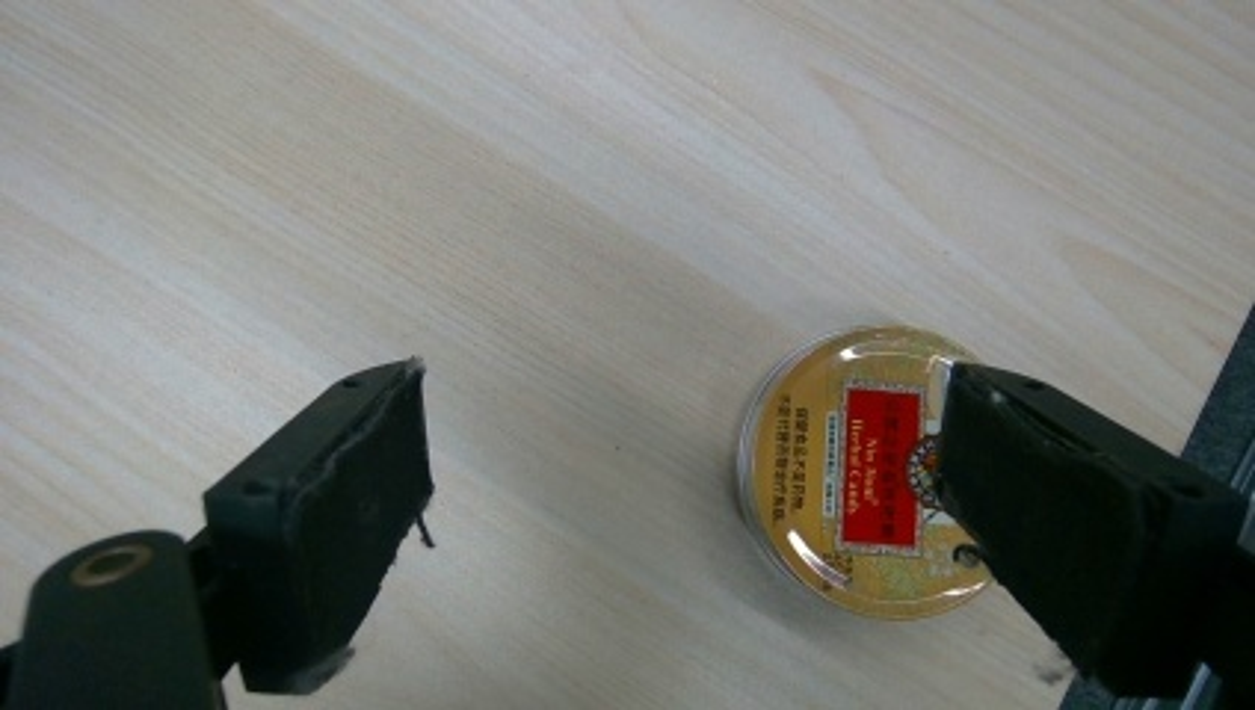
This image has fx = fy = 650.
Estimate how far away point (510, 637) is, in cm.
16.5
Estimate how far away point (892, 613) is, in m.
0.15
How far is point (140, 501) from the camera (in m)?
0.16
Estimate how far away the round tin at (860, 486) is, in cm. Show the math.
Actual size ≈ 6.4 cm
Edge pixels: (848, 332), (871, 613)
Size in pixels = √((871 − 848)² + (613 − 332)²) = 282 px
Depth = focal length × actual size / size in pixels = 650 × 6.4 / 282 = 14.8 cm
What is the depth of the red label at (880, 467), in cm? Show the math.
Actual size ≈ 3.6 cm
Edge pixels: (880, 391), (880, 545)
Size in pixels = 545 − 391 = 154 px
Depth = focal length × actual size / size in pixels = 650 × 3.6 / 154 = 15.2 cm
